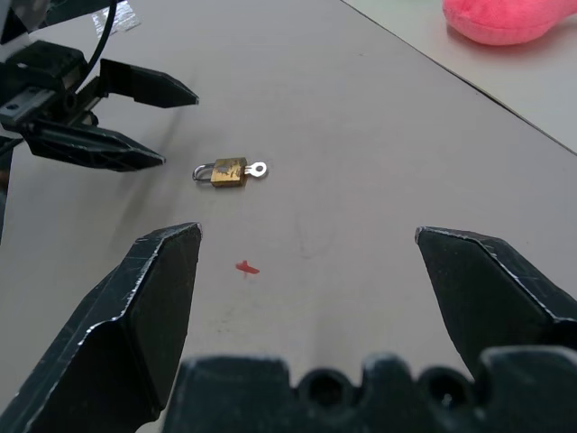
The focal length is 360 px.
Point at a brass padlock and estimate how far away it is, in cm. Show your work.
Position in the image: (229, 171)
Edge pixels: (193, 175), (266, 170)
Span in pixels = sqrt((266 - 193)^2 + (175 - 170)^2) = 73 px
Actual span: about 5.8 cm
Distance from the camera = focal length * actual span / span in pixels = 360 * 5.8 / 73 = 28.6 cm
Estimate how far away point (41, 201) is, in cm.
28.9
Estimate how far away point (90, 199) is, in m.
0.279
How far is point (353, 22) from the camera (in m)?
0.389
